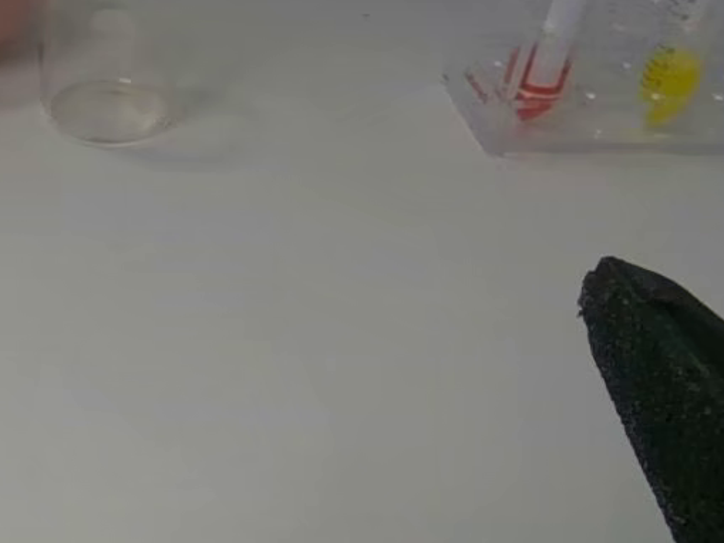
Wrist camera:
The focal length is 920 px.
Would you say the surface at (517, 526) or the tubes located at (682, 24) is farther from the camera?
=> the tubes located at (682, 24)
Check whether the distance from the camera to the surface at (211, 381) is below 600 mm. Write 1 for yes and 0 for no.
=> 1
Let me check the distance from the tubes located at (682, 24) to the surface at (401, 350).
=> 260 mm
